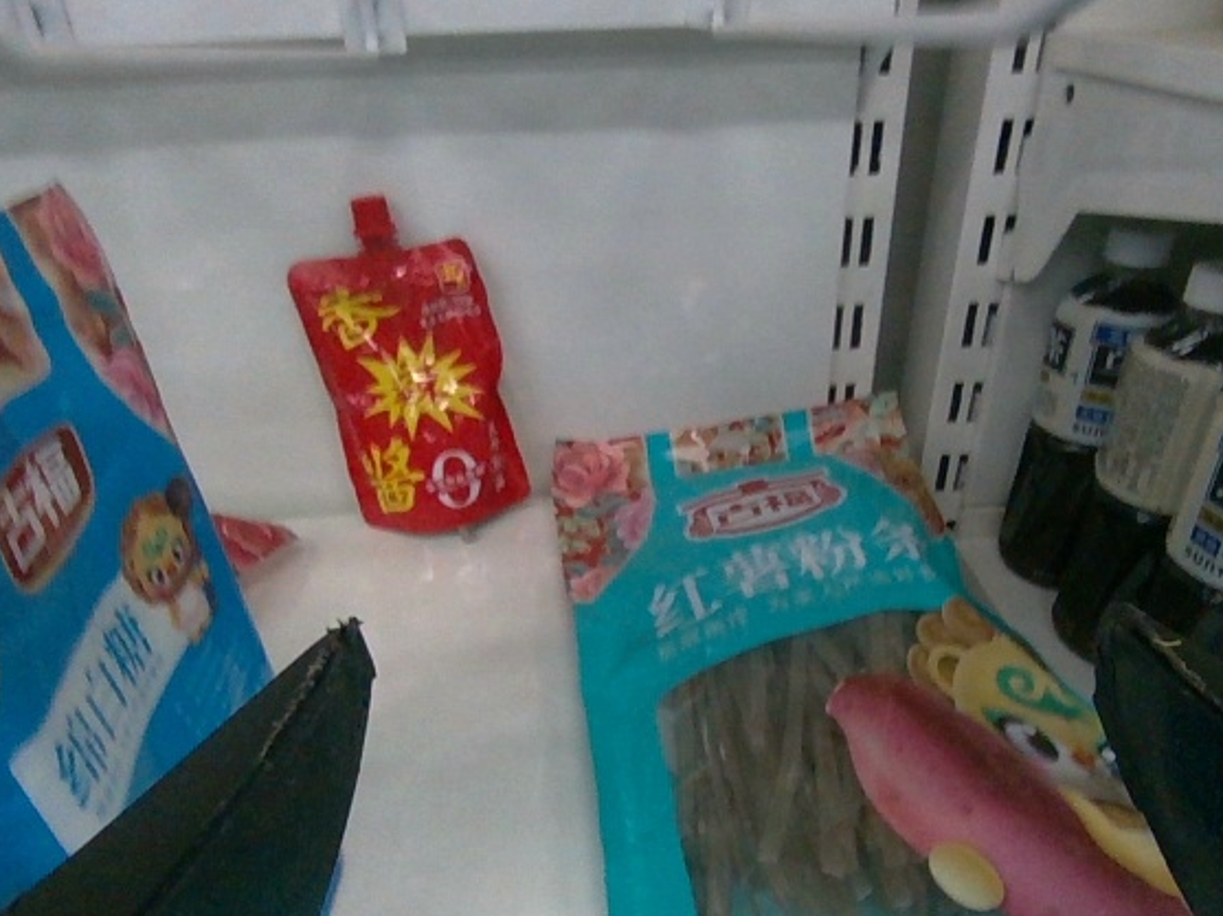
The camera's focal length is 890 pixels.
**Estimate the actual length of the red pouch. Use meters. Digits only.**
0.173

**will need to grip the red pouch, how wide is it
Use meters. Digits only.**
0.090

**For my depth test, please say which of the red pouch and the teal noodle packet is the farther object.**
red pouch

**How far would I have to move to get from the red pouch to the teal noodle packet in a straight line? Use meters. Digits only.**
0.252

